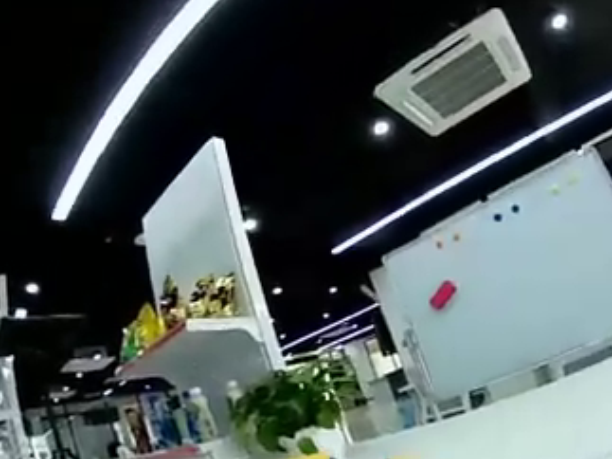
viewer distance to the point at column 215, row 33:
7 feet.
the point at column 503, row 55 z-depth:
7 feet.
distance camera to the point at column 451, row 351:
4 feet.
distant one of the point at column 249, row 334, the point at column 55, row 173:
The point at column 55, row 173.
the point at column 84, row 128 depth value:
8 feet.
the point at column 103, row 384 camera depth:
20 feet.
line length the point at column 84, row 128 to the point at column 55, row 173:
2 feet.
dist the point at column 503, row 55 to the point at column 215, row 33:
6 feet.
